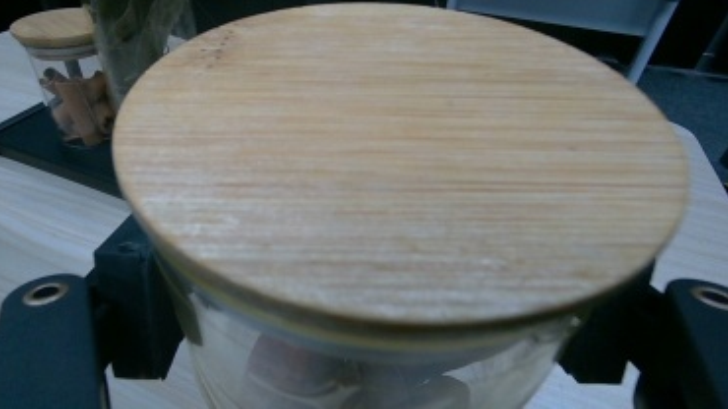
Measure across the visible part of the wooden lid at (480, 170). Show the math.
Real span ≈ 8.0 cm
Edges: (117, 170), (685, 170)
Span in pixels = 685 − 117 = 568 px
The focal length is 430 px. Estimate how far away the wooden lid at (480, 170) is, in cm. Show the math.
Distance from the camera = focal length × real span ÷ span in pixels = 430 × 8.0 ÷ 568 = 6.1 cm
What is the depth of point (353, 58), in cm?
8.3
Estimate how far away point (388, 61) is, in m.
0.082
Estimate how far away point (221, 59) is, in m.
0.082
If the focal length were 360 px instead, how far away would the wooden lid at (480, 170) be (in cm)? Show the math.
Distance from the camera = focal length × real span ÷ span in pixels = 360 × 8.0 ÷ 568 = 5.1 cm
